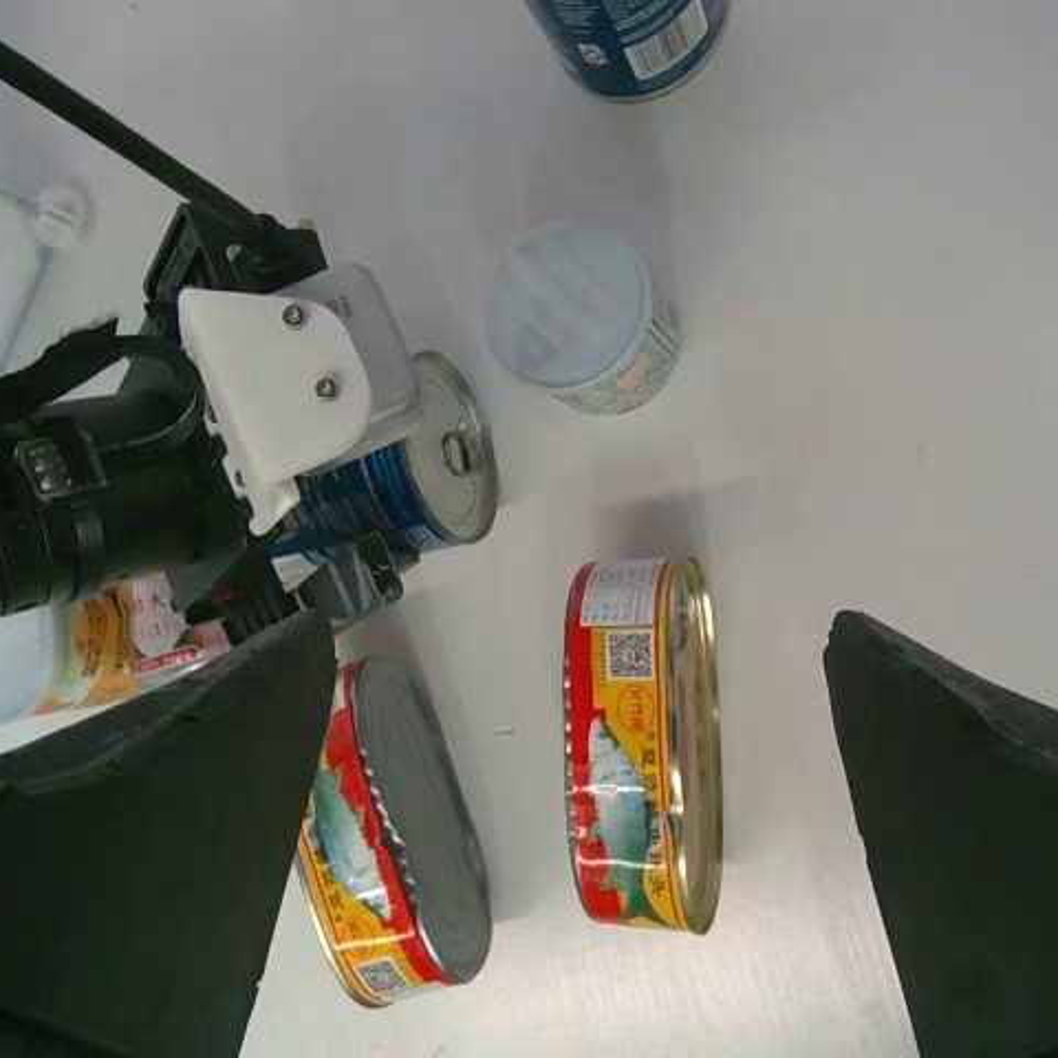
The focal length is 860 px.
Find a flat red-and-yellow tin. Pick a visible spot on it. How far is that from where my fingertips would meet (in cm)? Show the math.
Where the fingertips would meet: pixel (577, 626), depth ≈ 14.9 cm
Flat red-and-yellow tin: pixel (644, 739), depth ≈ 31.3 cm
Ahead = object depth - fingertip depth = 31.3 - 14.9 = 16.4 cm
Right of the fingertips ≈ 2.2 cm
Down from the fingertips ≈ 6.0 cm
Total distance = sqrt(ahead^2 + right^2 + down^2) = sqrt(16.4^2 + 2.2^2 + 6.0^2) = 17.6 cm
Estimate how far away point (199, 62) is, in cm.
48.7
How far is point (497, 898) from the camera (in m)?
0.399
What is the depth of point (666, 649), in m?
0.314
